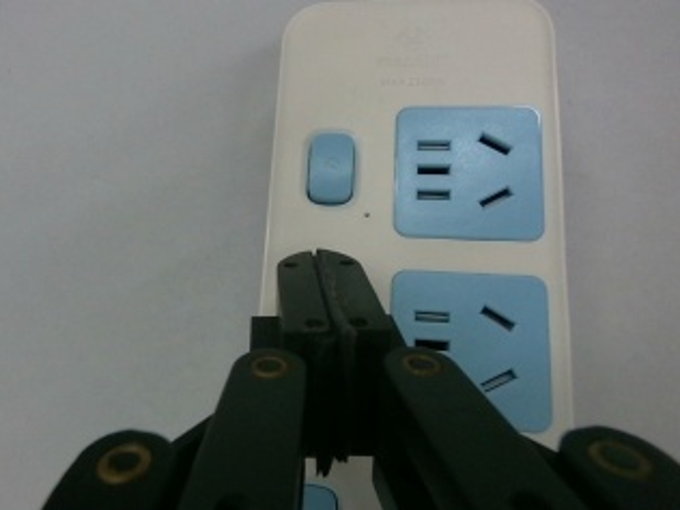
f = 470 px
the blue switch button tip-to-tip length:
0.7 inches
the blue switch button - width:
0.4 inches
direct distance the blue socket at pixel (470, 347)–the blue switch button at pixel (332, 168):
2.1 inches
the blue socket distance from lens:
4.1 inches
camera range to the blue switch button:
4.6 inches
